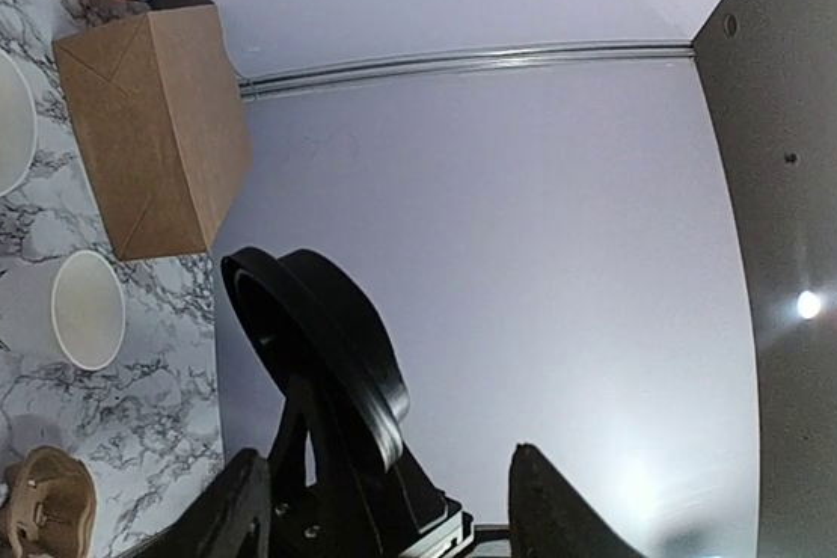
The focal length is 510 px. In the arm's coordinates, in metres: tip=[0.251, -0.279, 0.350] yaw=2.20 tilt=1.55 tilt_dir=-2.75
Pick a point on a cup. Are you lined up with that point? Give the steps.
Cup: at (61, 328)
Spot straight below the gripper: left of the image
Offset right in the image ≈ 0.130 m
Offset up in the image ≈ 0.150 m
Image right, in the arm's axes = (cos(yaw), sin(yaw)) = (cos(2.20), sin(2.20)) = (-0.589, 0.808)
Image up, in the arm's axes = (-sin(yaw), cos(yaw)) = (-0.808, -0.589)
Move = offset right · image right + offset up · image up = 0.130 · (-0.589, 0.808) + 0.150 · (-0.808, -0.589) = (-0.198, 0.017) m
Target = tip + move = (0.251, -0.279) + (-0.198, 0.017) = (0.053, -0.262) m
Distance to move = √((-0.198)² + 0.017²) = 0.199 m
Lined up (within 0.02 m)? 0.199 ≥ 0.02, so no
